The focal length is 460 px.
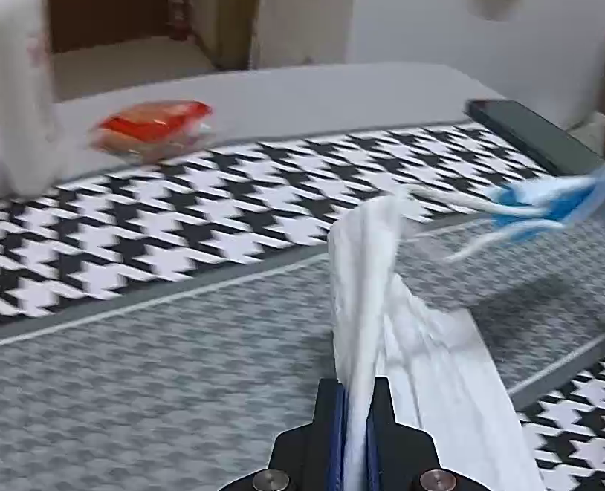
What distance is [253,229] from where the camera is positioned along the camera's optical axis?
24.9 cm

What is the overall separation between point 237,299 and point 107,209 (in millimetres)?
110

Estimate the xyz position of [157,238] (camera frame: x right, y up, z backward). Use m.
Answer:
(-0.079, 0.004, -0.239)

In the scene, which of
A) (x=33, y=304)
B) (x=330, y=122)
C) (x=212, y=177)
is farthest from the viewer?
(x=330, y=122)

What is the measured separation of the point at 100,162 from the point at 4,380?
17.9 cm

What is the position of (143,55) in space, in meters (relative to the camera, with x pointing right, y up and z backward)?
(-1.155, 1.352, -2.927)

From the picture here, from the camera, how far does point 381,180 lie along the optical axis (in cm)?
29.8

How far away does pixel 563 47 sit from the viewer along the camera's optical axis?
1537 millimetres

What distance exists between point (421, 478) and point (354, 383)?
39 millimetres

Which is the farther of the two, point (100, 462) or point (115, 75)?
point (115, 75)

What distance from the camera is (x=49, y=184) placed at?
26.7 cm

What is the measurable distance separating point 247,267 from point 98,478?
12.2 cm

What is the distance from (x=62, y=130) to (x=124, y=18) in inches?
138.26

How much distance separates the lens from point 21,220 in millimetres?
246

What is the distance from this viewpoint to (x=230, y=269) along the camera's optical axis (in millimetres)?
224

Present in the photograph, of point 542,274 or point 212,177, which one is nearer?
point 542,274

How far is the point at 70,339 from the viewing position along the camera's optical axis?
0.600 ft

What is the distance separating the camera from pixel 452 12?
50.80 inches

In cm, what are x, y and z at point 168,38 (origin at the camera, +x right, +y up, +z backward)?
(-108.9, 163.3, -326.3)

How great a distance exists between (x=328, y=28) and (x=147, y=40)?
2522 mm

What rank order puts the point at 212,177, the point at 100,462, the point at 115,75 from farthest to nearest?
the point at 115,75, the point at 212,177, the point at 100,462

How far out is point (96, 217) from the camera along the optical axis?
0.821ft

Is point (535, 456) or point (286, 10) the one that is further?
point (286, 10)
